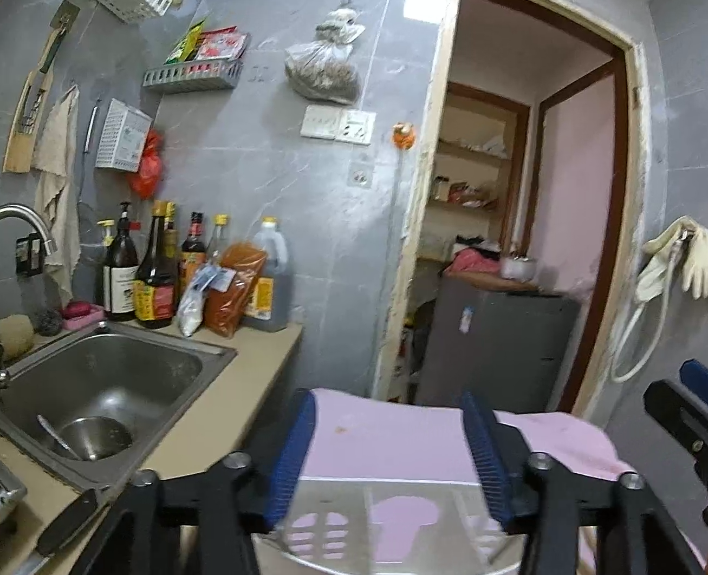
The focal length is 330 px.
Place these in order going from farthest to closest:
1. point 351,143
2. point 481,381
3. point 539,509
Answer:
point 481,381 → point 351,143 → point 539,509

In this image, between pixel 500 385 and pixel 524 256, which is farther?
pixel 524 256

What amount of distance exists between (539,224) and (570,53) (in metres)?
1.11

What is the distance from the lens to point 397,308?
0.82 m

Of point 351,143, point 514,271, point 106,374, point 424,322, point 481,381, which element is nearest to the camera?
point 106,374

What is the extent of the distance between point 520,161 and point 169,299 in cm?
207.8

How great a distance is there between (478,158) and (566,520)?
2.27 m

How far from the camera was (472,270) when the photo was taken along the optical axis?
1662mm

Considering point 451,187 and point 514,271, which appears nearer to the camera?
point 514,271

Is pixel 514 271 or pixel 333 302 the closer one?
pixel 333 302

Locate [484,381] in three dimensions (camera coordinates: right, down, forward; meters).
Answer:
(0.521, 0.375, 1.226)

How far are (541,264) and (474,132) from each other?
1.02 metres

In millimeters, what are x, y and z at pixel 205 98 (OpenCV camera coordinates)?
(-408, -509, 727)

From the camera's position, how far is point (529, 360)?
1.22 metres

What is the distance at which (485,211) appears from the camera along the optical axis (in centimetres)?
203.8

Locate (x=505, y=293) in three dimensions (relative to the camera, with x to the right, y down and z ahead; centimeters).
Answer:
(56.6, 1.8, 116.2)

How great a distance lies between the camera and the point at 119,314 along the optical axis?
0.60 m

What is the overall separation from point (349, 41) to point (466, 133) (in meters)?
1.60

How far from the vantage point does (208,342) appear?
1.981 feet

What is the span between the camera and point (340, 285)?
80.6 cm

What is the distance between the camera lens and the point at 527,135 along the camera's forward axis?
5.960ft

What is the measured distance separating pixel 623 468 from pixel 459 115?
7.249 ft

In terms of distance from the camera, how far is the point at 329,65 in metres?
0.63
